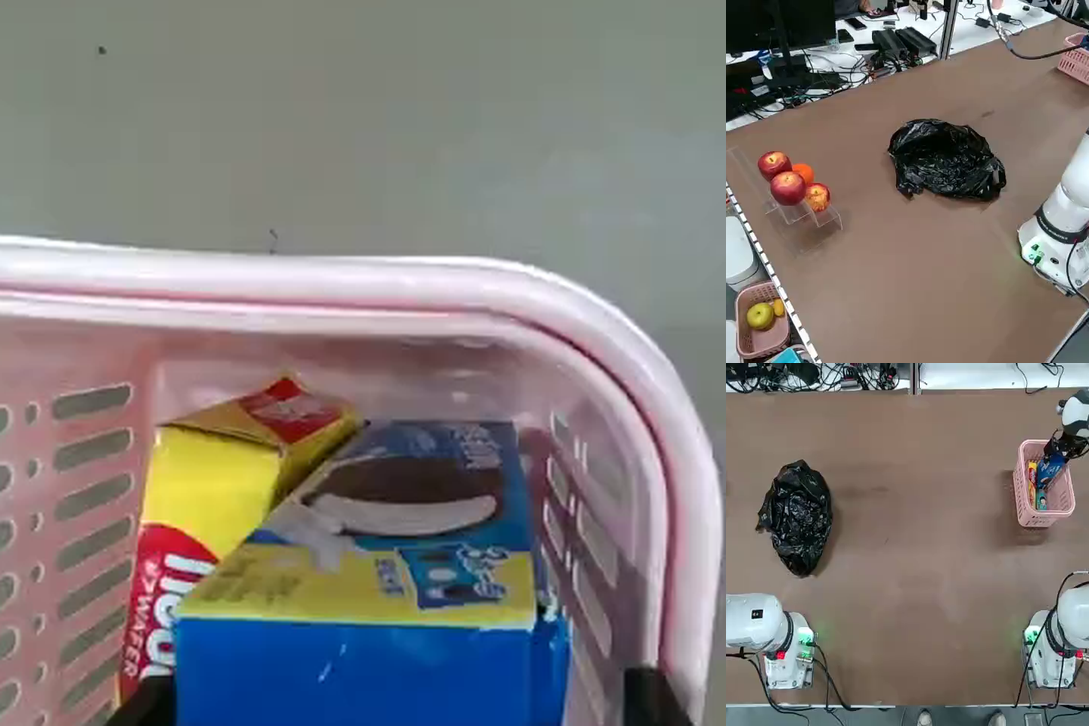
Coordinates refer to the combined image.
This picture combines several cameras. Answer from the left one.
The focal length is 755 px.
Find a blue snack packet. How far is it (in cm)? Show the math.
Position in the image: (378, 704)
Opposite edges: (175, 648), (567, 648)
Size in the image = 567 - 175 = 392 px
Real size: about 6.4 cm
Depth = focal length * real size / size in the image = 755 * 6.4 / 392 = 12.3 cm
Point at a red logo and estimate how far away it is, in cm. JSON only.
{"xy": [162, 573], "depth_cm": 20.9}
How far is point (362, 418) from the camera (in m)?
0.290
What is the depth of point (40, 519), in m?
0.233
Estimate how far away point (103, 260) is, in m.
0.138
